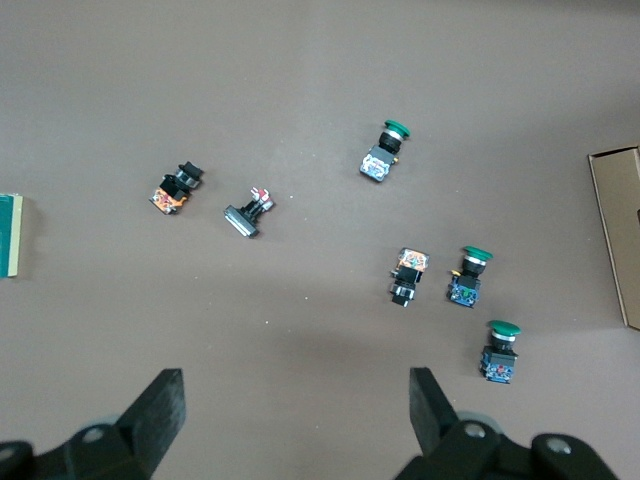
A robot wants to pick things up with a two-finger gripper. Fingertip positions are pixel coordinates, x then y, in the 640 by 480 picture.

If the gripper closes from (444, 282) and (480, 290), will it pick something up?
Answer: Yes

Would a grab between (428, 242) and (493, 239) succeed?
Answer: No

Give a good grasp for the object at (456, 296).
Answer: [[445, 268], [484, 281]]

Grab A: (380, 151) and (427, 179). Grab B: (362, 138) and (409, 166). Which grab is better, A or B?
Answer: B

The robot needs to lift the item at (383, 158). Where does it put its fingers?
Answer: [[366, 143], [402, 163]]

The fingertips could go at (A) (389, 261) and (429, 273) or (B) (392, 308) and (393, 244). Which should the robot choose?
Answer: A

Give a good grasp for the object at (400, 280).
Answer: [[386, 270], [424, 282]]

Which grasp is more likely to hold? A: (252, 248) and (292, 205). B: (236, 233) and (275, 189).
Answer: B

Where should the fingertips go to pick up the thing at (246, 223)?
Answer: [[251, 242], [258, 180]]

